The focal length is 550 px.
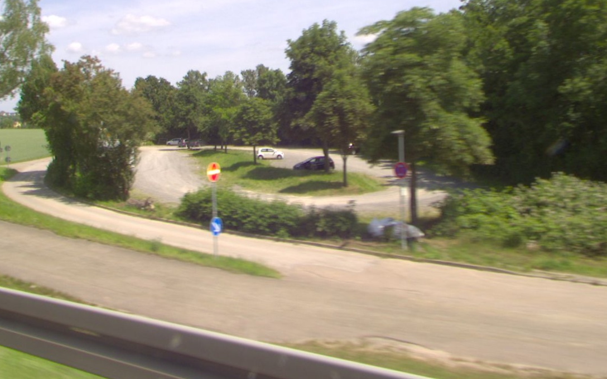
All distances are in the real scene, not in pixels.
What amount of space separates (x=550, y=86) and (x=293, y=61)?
23781 millimetres

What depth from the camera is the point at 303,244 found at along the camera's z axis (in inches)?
858

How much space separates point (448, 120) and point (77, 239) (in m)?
13.7

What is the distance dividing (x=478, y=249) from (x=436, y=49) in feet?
23.6

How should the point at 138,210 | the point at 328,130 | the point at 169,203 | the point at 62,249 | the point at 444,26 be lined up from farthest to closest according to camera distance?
1. the point at 328,130
2. the point at 169,203
3. the point at 138,210
4. the point at 444,26
5. the point at 62,249

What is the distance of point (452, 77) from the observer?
20.1 meters

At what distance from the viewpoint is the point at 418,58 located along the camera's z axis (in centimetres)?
1977

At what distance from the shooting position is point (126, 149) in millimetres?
32440

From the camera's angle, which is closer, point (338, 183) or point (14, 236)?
point (14, 236)

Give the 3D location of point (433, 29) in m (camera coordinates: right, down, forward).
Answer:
(4.65, -5.58, 19.83)

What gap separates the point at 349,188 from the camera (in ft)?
124

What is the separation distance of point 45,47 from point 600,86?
29.9m

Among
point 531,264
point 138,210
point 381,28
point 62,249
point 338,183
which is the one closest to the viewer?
point 62,249

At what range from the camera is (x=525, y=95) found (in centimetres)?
3214

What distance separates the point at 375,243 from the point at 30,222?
13.4 meters

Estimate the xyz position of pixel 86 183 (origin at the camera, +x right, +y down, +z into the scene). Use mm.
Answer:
(-14259, -369, 35013)

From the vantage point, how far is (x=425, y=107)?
20.0 m

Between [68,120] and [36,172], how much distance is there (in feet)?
73.9

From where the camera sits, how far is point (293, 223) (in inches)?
884

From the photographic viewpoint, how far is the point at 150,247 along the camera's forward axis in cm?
1822

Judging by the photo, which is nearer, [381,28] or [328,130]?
[381,28]

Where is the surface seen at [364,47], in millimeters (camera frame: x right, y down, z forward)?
(2480, -5597, 22322)

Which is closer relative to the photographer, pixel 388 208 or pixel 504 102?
pixel 388 208
